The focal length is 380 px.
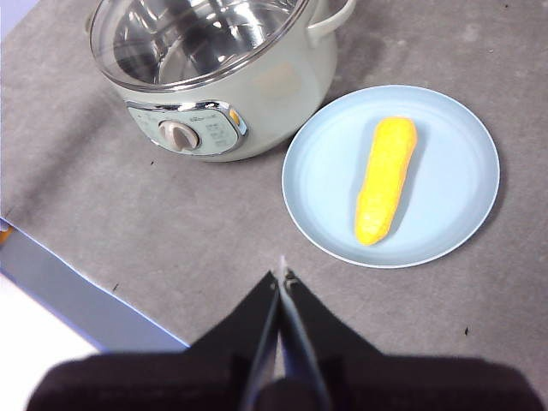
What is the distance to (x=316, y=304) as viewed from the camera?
0.337 ft

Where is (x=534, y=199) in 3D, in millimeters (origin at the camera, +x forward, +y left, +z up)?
(343, -225, 5)

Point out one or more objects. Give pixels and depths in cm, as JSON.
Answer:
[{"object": "plate", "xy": [462, 231], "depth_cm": 33.6}, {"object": "steamer", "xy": [257, 93], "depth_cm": 34.3}, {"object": "desk", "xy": [128, 223], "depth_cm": 45.2}, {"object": "corn", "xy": [386, 180], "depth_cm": 35.1}]

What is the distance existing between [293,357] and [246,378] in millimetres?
32

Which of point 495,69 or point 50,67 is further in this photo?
point 50,67

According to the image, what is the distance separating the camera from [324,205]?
1.280 feet

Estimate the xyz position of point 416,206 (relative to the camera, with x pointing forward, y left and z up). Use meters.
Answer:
(0.364, -0.128, -0.002)

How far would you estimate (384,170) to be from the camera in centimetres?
35.4

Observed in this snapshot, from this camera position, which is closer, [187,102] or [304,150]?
[187,102]

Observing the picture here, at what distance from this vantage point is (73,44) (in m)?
0.643

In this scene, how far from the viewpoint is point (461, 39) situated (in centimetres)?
43.8

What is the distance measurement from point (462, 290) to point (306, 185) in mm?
175

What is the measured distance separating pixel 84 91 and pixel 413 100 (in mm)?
470

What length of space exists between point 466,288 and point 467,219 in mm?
60

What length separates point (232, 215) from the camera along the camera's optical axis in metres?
0.418

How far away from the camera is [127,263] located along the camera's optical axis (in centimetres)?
42.8

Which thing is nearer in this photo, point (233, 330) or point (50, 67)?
point (233, 330)

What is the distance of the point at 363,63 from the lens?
0.461 metres
